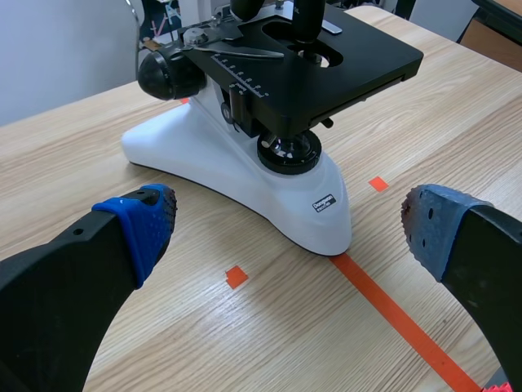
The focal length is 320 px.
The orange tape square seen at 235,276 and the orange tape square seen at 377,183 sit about 21.4 cm from each other.
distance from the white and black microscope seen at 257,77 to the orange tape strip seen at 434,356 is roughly 27.7 cm
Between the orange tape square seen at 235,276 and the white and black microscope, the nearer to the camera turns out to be the white and black microscope.
